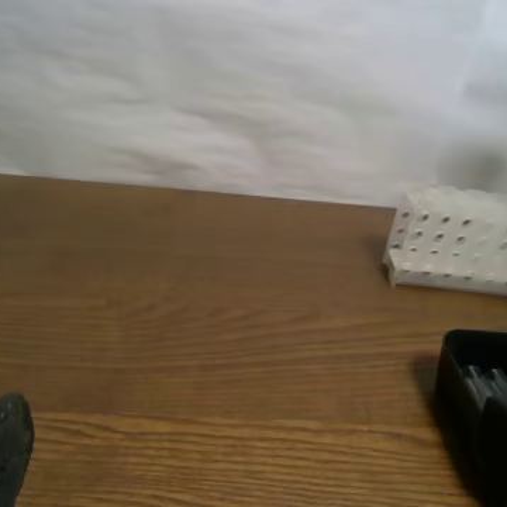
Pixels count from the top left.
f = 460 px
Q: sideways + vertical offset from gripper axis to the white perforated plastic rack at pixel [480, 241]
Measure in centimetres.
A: Right 22.5 cm and down 11.9 cm
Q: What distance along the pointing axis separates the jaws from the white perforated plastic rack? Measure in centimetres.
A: 35.9 cm
